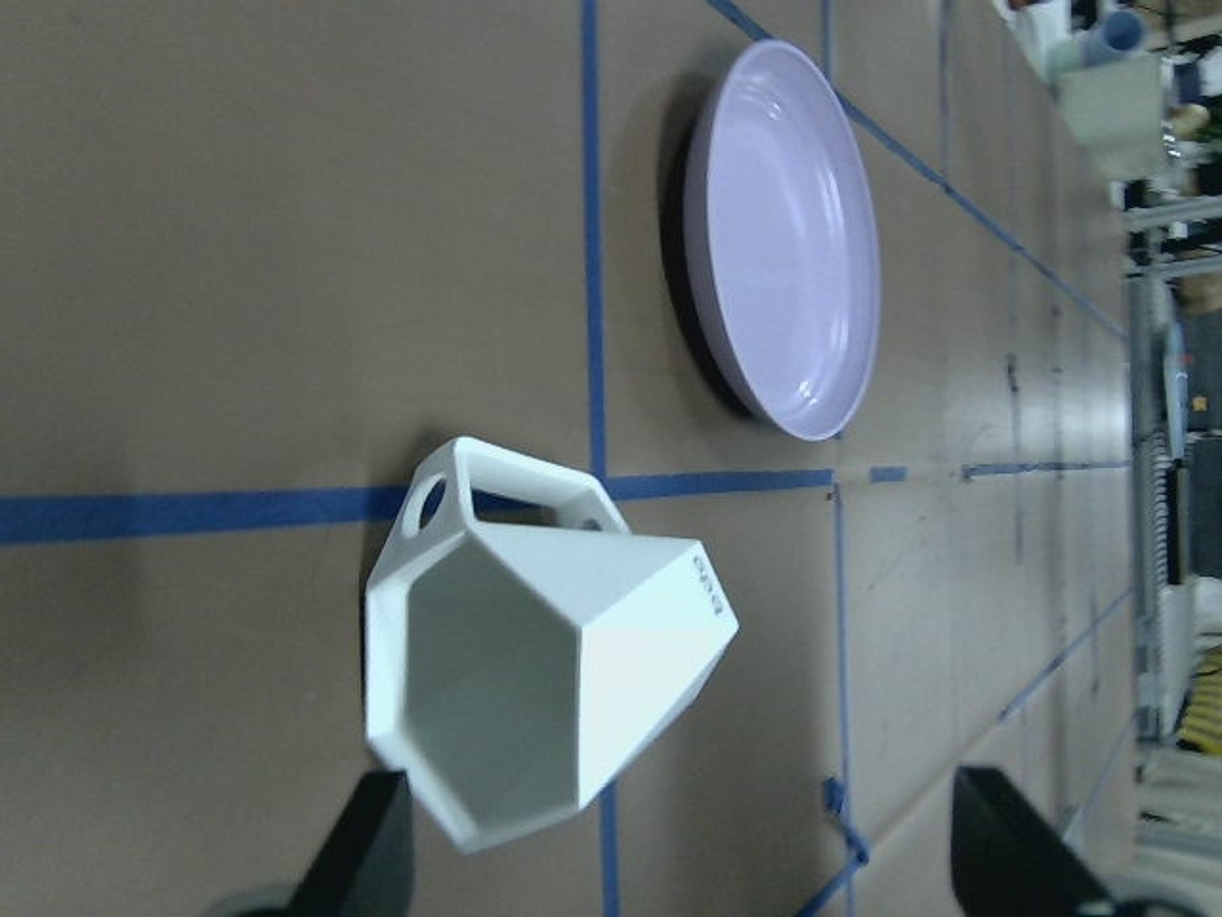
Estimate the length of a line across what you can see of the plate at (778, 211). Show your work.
Physical size: about 18.8 cm
Edge pixels: (750, 47), (811, 438)
Size in pixels = sqrt((811 - 750)^2 + (438 - 47)^2) = 396 px
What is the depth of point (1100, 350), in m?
1.45
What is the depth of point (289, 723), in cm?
23.4
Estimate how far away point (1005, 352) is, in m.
0.91
